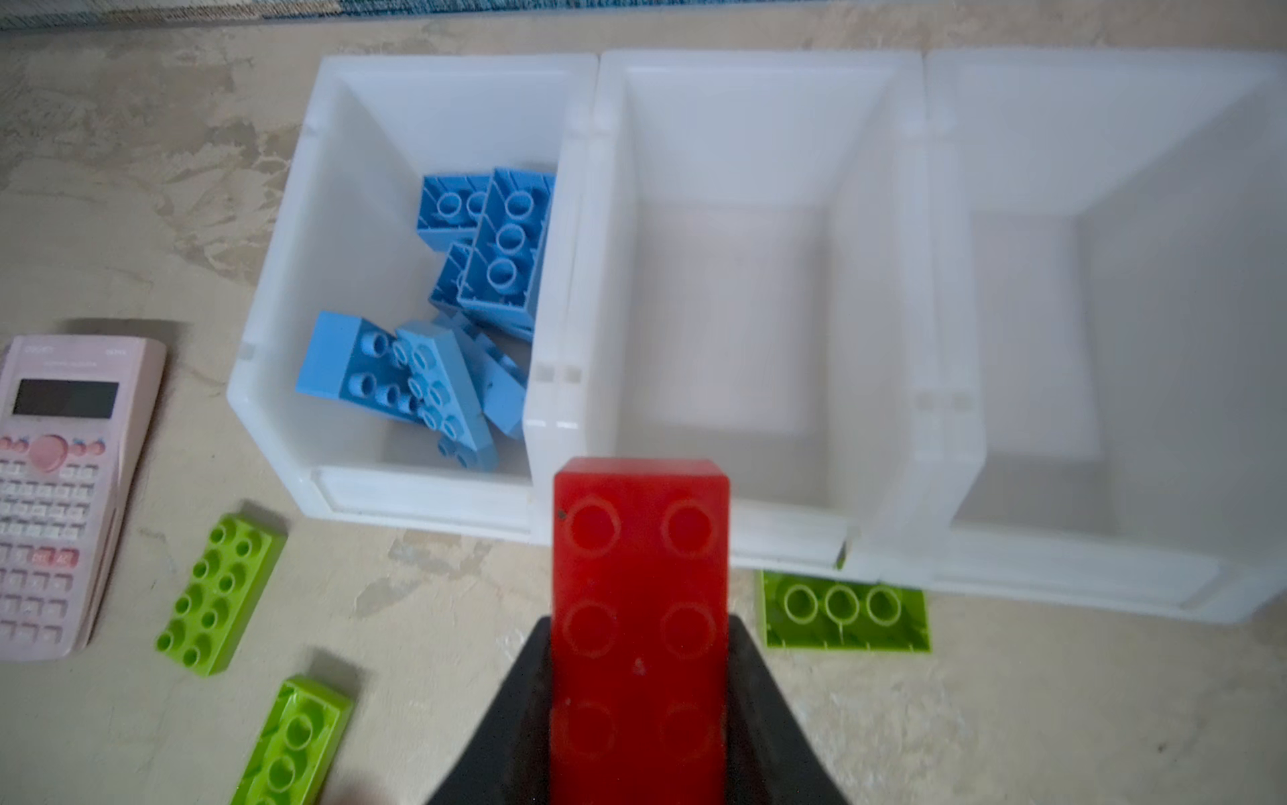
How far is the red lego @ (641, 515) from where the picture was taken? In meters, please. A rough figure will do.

Depth: 0.08 m.

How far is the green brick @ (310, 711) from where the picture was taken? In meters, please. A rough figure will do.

Depth: 0.20 m.

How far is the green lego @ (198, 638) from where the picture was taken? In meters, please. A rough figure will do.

Depth: 0.21 m.

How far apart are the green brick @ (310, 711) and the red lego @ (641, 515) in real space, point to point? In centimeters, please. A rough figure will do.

My estimate is 22 cm.

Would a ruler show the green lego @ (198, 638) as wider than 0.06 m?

Nope

